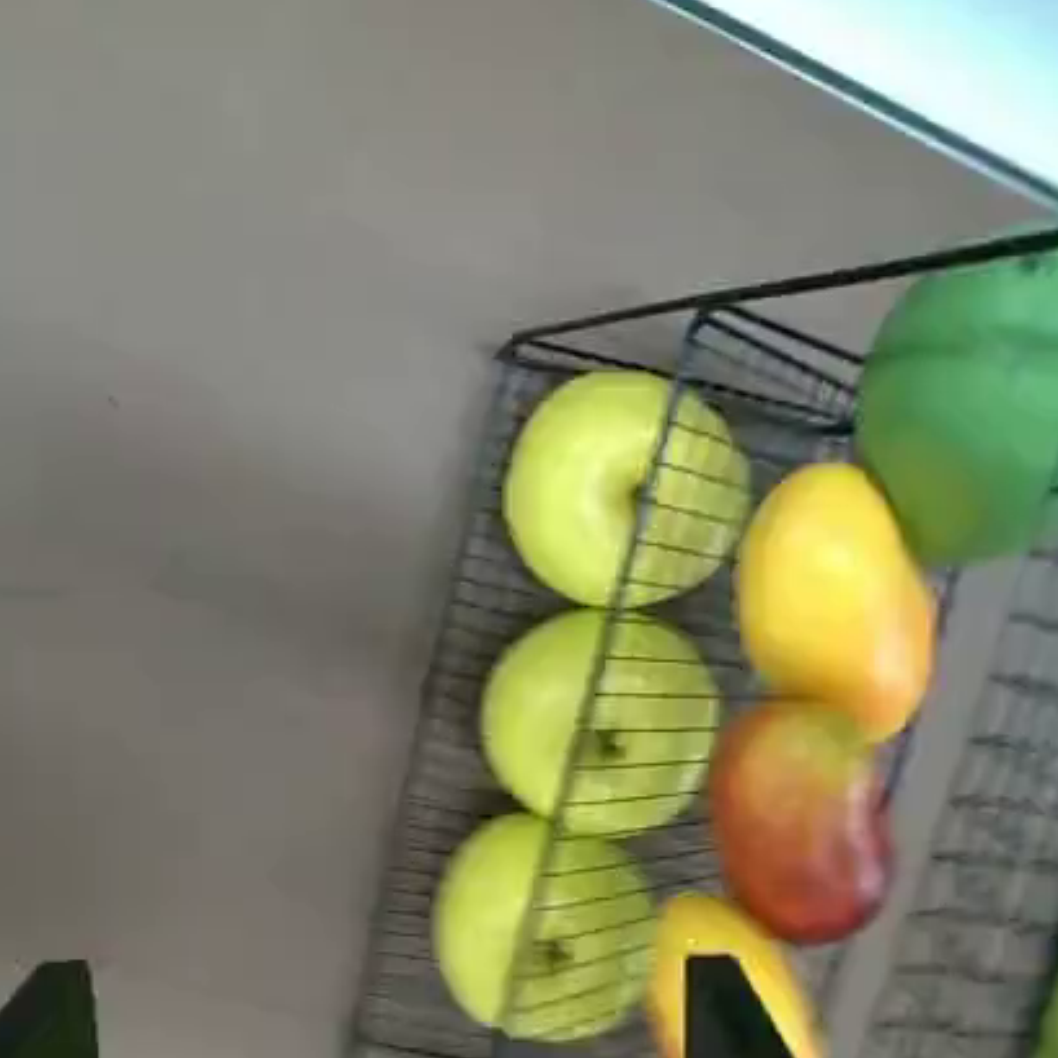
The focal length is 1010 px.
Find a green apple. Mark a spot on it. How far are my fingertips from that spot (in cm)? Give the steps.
Where the fingertips would meet: pixel (398, 963), depth: about 15.6 cm
Green apple: pixel (580, 963), depth: about 47.8 cm
Forward = object depth - fingertip depth = 47.8 - 15.6 = 32.2 cm
Right of the fingertips: about 6.9 cm
Down from the fingertips: about 11.3 cm
Total distance = sqrt(forward^2 + right^2 + down^2) = sqrt(32.2^2 + 6.9^2 + 11.3^2) = 34.8 cm
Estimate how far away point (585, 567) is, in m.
0.451
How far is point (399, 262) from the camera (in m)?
0.522
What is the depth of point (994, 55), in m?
0.513
